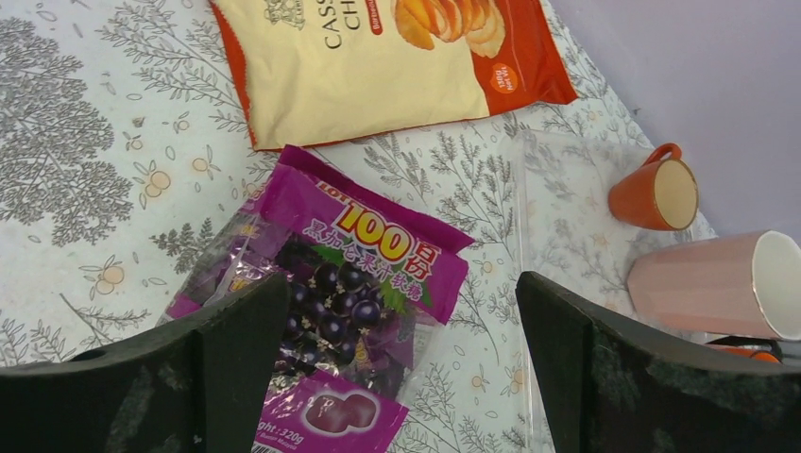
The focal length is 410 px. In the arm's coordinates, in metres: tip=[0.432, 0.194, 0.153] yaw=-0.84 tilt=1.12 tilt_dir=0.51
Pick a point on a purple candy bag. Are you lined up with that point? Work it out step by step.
Purple candy bag: at (332, 284)
Where the gripper would land if it went straight down: (351, 290)
Error right in the picture ≈ -0.010 m
Error up in the picture ≈ 0.002 m
Picture right, in the arm's axes = (cos(yaw), sin(yaw)) = (cos(-0.84), sin(-0.84)) = (0.667, -0.745)
Picture up, in the arm's axes = (-sin(yaw), cos(yaw)) = (0.745, 0.667)
Move = error right × picture right + error up × picture up = -0.010 × (0.667, -0.745) + 0.002 × (0.745, 0.667) = (-0.005, 0.009) m
Target = tip + move = (0.432, 0.194) + (-0.005, 0.009) = (0.427, 0.203) m
Length of the move = √((-0.005)² + 0.009²) = 0.010 m
Lined up (within 0.02 m)? 0.010 < 0.02, so yes
